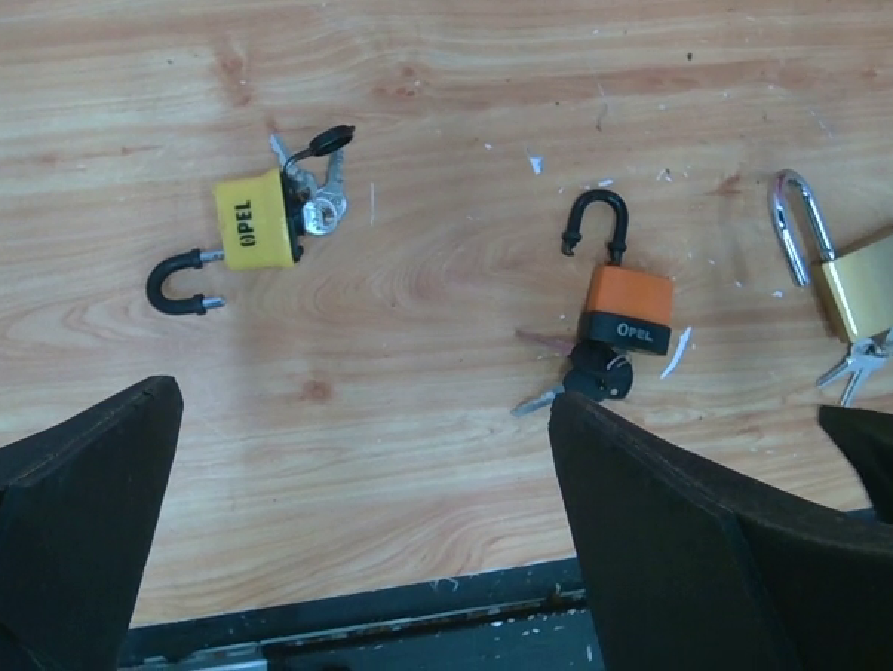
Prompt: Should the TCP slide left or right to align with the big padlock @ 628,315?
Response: For alignment with the big padlock @ 628,315, the direction of travel is right.

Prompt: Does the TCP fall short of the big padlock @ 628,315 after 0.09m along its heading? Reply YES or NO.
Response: YES.

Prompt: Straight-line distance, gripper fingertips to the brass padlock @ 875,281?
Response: The straight-line distance between the gripper tips and the brass padlock @ 875,281 is 36.9cm.

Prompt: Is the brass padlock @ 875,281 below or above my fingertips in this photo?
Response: In the photo, the brass padlock @ 875,281 is above the fingertips.

